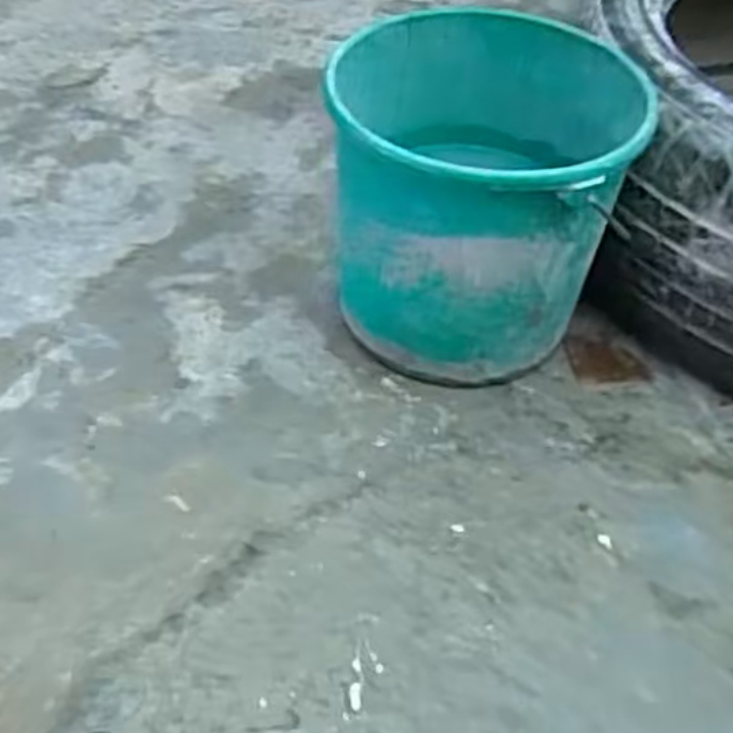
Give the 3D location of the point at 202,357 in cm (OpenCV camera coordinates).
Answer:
(-16.0, -0.9, 91.7)

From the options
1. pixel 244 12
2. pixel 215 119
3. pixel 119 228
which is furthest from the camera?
pixel 244 12

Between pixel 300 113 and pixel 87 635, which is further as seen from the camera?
pixel 300 113

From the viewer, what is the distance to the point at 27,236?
1035 mm

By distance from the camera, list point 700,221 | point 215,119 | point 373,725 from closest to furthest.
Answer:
point 373,725 → point 700,221 → point 215,119

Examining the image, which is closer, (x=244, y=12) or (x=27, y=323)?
(x=27, y=323)

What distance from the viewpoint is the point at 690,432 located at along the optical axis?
0.876 m

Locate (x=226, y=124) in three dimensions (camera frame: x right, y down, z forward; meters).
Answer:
(-0.182, -0.315, 1.217)

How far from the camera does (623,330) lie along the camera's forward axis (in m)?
0.952

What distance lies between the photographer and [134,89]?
1.250 meters

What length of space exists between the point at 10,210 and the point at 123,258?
0.537ft

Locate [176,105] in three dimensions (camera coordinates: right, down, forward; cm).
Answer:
(-25.3, -34.7, 123.8)

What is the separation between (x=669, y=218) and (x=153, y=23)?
0.885 m

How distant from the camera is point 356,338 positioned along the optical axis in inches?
35.79

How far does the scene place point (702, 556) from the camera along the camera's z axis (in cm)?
78.7

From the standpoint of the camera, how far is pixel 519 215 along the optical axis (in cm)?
73.3

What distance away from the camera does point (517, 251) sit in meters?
0.763

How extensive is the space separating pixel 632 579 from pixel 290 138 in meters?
0.702

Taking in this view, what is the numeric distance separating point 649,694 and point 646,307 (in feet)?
1.208

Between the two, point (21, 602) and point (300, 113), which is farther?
point (300, 113)

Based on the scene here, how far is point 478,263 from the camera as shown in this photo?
779 millimetres

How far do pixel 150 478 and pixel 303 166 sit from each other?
494 mm

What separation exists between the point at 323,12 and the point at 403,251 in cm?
81.9
